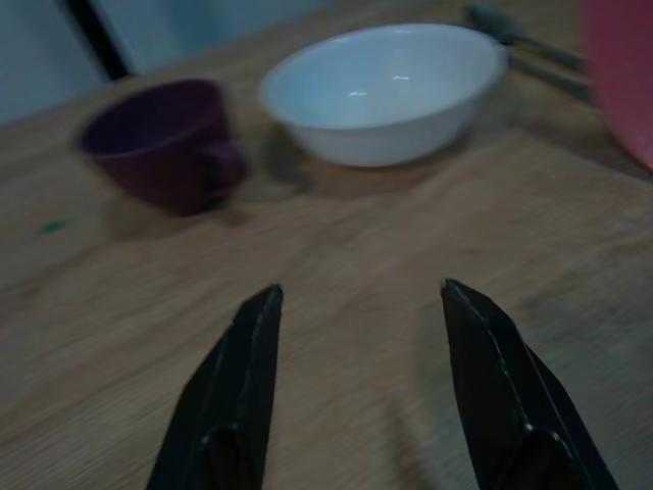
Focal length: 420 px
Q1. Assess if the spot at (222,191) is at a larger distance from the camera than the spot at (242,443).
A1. Yes

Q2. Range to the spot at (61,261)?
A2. 25 centimeters

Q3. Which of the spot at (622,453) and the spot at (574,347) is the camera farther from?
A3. The spot at (574,347)

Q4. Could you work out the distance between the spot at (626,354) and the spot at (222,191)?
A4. 22 centimeters

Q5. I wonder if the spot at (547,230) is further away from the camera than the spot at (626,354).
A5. Yes

